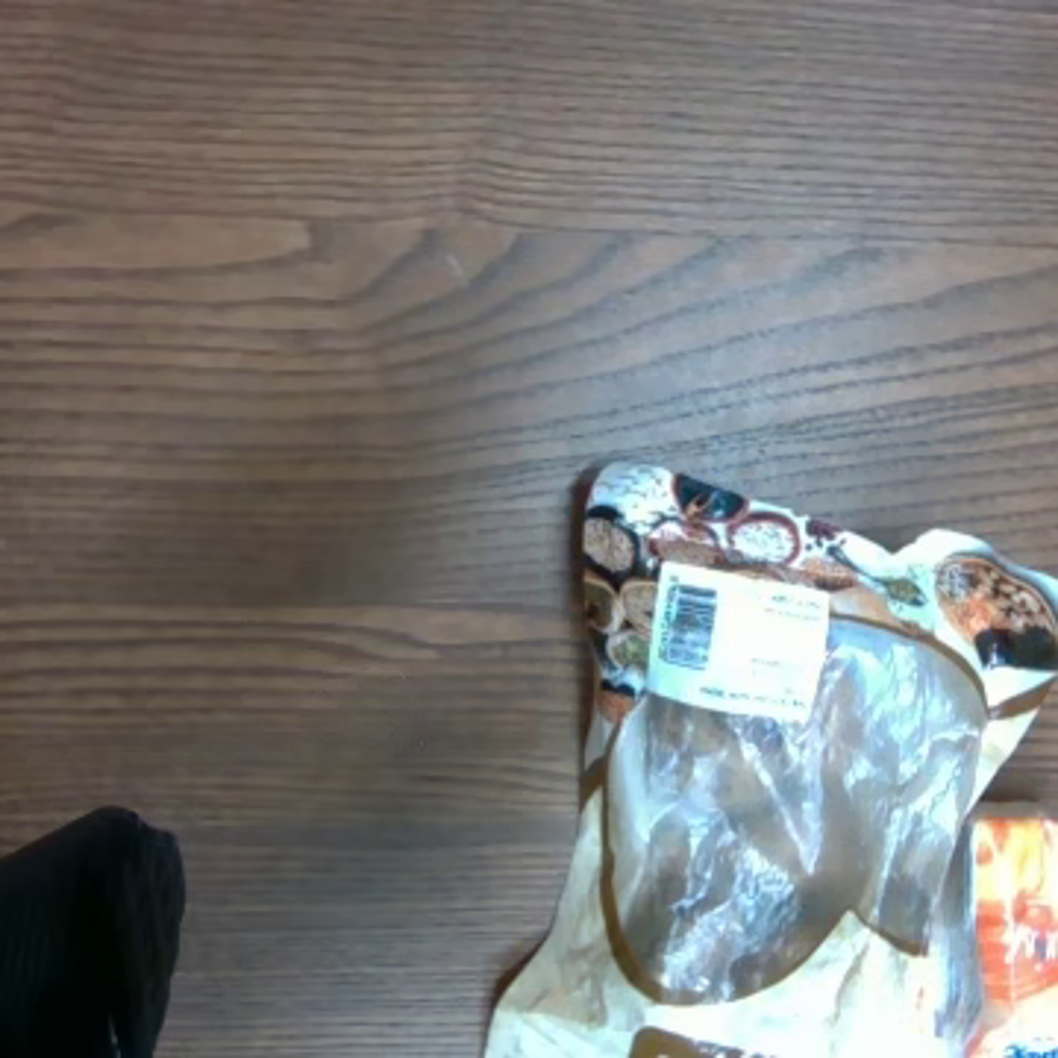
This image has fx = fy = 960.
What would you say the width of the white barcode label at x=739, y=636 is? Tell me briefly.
Approximately 0.049 meters.
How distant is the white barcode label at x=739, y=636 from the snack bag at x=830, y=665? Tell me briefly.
roughly 0.027 meters
